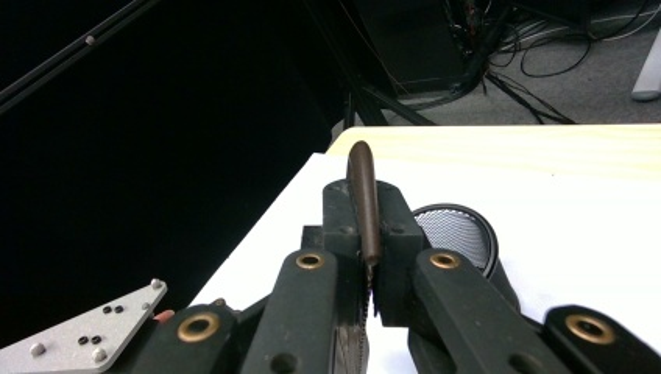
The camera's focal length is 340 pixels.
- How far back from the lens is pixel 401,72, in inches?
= 66
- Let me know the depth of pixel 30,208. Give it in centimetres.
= 92
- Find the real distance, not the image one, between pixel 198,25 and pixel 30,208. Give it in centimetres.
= 76
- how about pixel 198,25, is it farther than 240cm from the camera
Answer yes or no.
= no
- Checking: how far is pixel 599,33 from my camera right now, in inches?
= 56
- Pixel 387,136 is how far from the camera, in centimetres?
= 60
